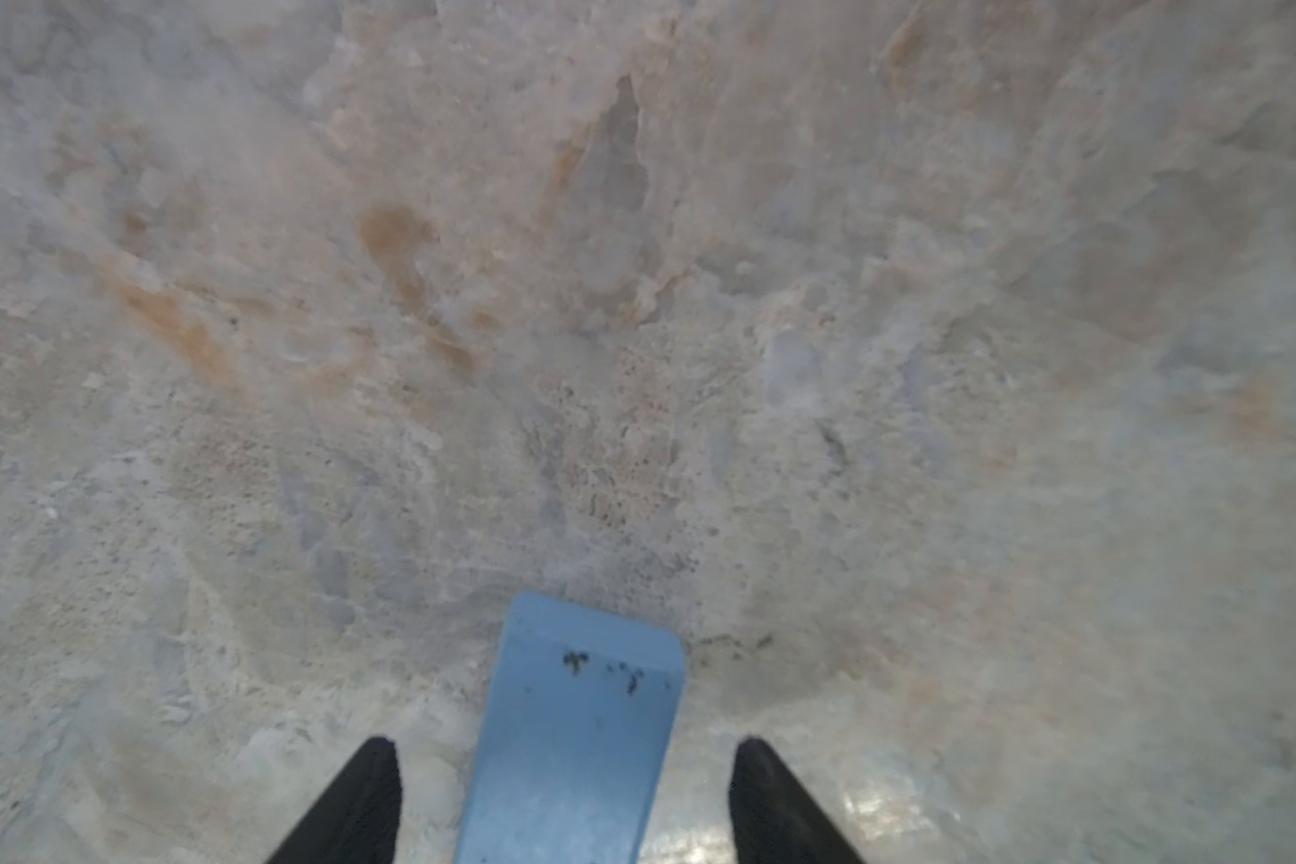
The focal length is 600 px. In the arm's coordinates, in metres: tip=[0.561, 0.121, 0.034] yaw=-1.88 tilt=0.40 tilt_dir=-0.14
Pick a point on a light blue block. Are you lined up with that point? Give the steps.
Light blue block: pixel (586, 681)
Going straight down, the gripper lands at: (574, 770)
Gap right in the image ≈ 0.002 m
Gap up in the image ≈ 0.014 m
Image right, in the arm's axes = (cos(yaw), sin(yaw)) = (cos(-1.88), sin(-1.88)) = (-0.304, -0.953)
Image up, in the arm's axes = (-sin(yaw), cos(yaw)) = (0.953, -0.304)
Move = gap right · image right + gap up · image up = 0.002 · (-0.304, -0.953) + 0.014 · (0.953, -0.304) = (0.013, -0.006) m
New position = tip + move = (0.561, 0.121) + (0.013, -0.006) = (0.574, 0.115) m
Length of the move = √(0.013² + (-0.006)²) = 0.014 m
Lined up (within 0.02 m)? 0.014 < 0.02, so yes
